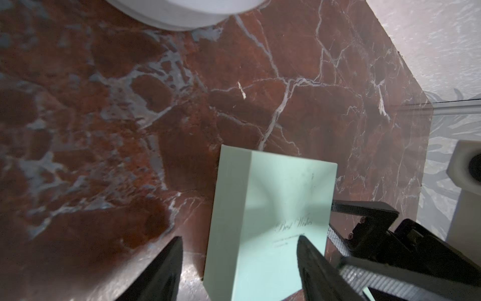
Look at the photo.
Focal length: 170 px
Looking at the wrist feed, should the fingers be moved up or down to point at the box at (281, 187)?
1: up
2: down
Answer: 1
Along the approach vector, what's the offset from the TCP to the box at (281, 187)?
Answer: 1.9 cm
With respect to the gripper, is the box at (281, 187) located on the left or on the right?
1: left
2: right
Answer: 2
